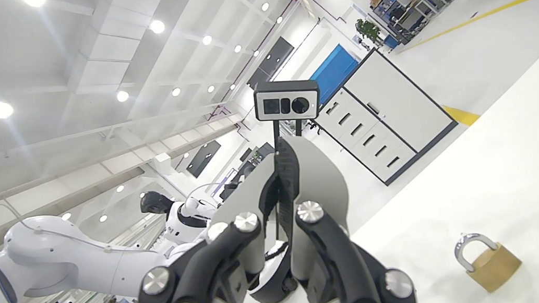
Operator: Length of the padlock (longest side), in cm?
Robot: approx. 6.1 cm
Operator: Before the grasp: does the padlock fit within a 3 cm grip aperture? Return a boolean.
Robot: false
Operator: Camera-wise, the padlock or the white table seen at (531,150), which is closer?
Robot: the padlock
